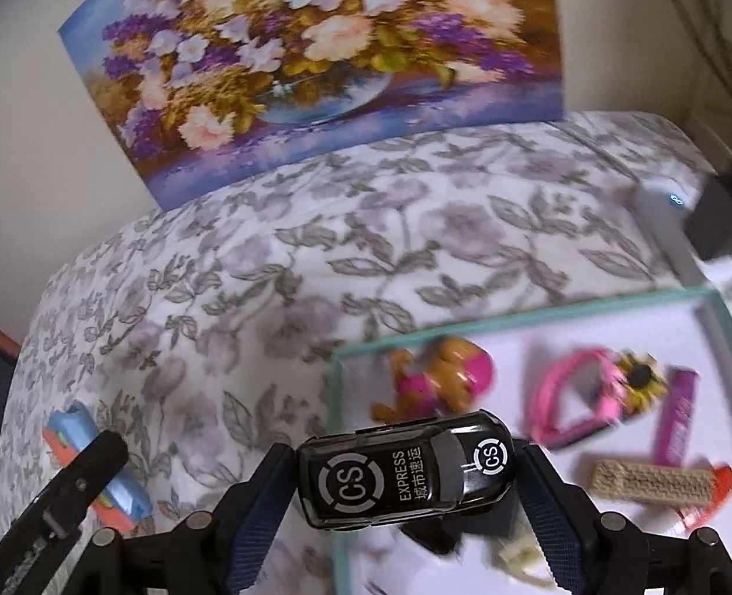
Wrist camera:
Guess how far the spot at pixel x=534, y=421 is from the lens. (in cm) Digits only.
18.7
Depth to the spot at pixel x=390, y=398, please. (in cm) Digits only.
23.4
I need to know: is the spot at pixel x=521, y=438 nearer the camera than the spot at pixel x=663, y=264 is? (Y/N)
Y.
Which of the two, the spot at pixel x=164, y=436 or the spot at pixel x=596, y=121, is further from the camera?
spot at pixel x=596, y=121
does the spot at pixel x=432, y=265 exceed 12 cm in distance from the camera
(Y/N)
Y.
